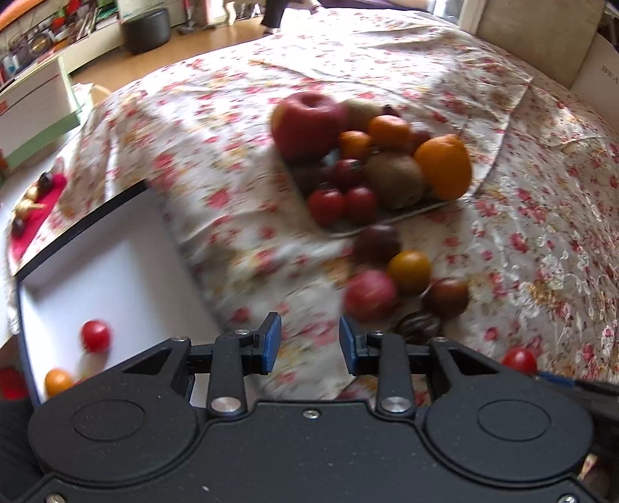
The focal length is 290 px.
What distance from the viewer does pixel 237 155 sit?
11.30 inches

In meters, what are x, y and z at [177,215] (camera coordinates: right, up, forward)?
(-0.139, 0.038, 0.274)

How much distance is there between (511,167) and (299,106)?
0.999 ft

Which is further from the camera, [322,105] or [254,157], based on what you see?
[254,157]

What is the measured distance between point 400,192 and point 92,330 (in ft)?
1.007

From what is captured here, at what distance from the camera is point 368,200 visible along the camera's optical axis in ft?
0.823

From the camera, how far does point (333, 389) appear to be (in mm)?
196

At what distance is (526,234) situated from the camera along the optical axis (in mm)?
265

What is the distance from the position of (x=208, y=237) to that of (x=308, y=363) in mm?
139

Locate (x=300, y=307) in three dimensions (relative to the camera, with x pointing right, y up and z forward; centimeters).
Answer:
(-1.0, -4.3, 22.4)

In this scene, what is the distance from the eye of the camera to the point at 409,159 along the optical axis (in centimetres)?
25.7

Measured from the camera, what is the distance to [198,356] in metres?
0.088

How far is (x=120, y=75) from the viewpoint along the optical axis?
129.3cm

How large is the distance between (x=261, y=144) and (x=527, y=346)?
33.7 cm

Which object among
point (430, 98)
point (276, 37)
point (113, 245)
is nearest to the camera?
point (113, 245)

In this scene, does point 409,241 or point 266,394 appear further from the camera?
point 409,241

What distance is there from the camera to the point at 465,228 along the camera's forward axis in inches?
10.61

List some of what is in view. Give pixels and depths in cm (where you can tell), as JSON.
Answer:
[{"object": "small red tomato", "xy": [95, 336], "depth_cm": 19.5}, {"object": "big apple", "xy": [305, 124], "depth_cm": 23.7}, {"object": "small orange fruit", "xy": [58, 380]}, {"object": "kiwi", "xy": [394, 179], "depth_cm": 25.0}]
